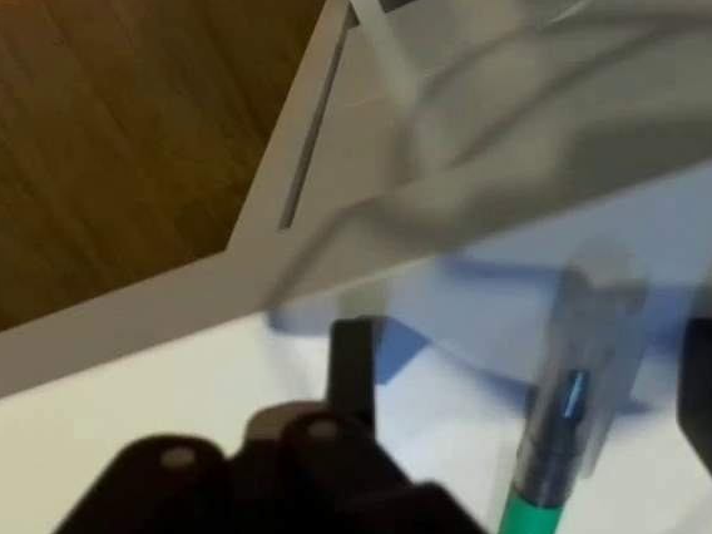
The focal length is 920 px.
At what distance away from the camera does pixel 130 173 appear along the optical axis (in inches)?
38.98

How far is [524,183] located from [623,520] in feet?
0.249

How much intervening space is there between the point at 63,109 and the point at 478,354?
868 mm

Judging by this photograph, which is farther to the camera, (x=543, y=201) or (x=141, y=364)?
(x=141, y=364)

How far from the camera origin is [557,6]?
302mm

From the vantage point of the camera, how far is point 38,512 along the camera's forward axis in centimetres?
20.7

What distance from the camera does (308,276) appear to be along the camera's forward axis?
178 mm

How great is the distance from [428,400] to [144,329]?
0.196ft

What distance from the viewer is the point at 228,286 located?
0.619 ft

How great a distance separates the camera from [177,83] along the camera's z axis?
93.0cm

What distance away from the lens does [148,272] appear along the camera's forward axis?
3.464 ft

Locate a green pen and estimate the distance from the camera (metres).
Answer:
(532, 530), 0.181 metres

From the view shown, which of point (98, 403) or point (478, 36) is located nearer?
point (98, 403)

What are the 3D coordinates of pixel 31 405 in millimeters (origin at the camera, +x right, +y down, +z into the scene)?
(-67, 29, 190)

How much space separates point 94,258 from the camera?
3.452ft

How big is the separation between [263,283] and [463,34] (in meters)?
0.176

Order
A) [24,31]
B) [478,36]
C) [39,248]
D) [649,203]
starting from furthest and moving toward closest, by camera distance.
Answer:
[39,248] → [24,31] → [478,36] → [649,203]

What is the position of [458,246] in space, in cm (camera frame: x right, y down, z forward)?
(1.8, -0.4, 16.3)
